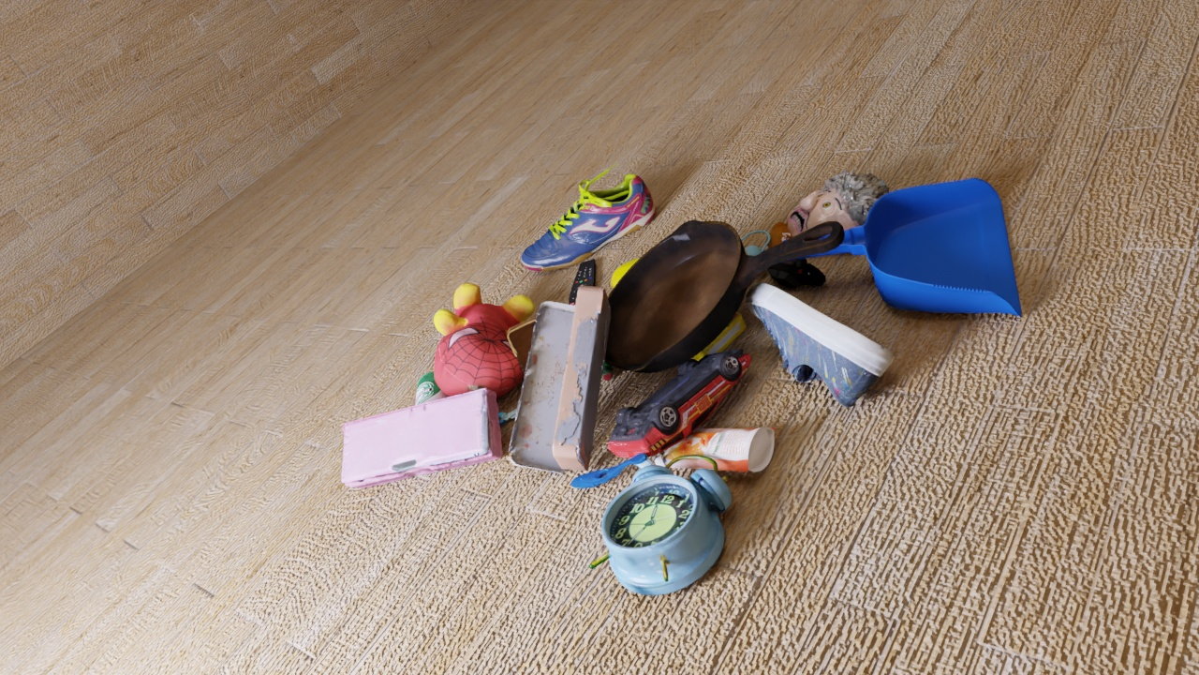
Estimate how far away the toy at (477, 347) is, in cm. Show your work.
Opposite edges: (466, 282), (465, 392)
Actual size: about 15.5 cm
Size in the image = sqrt((466 - 465)^2 + (392 - 282)^2) = 110 px
Focal length: about 860 px
Depth = focal length * actual size / size in the image = 860 * 15.5 / 110 = 121.2 cm
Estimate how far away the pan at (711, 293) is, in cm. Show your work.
Opposite edges: (635, 371), (831, 222)
Actual size: about 29.4 cm
Size in the image = sqrt((831 - 635)^2 + (371 - 222)^2) = 246 px
Depth = focal length * actual size / size in the image = 860 * 29.4 / 246 = 102.8 cm
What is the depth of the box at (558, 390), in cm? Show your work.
Opposite edges: (583, 285), (546, 470)
Actual size: about 22.2 cm
Size in the image = sqrt((583 - 546)^2 + (470 - 285)^2) = 189 px
Depth = focal length * actual size / size in the image = 860 * 22.2 / 189 = 101.0 cm
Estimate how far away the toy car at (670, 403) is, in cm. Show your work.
Opposite edges: (611, 452), (748, 354)
Actual size: about 19.0 cm
Size in the image = sqrt((748 - 611)^2 + (452 - 354)^2) = 168 px
Depth = focal length * actual size / size in the image = 860 * 19.0 / 168 = 97.3 cm
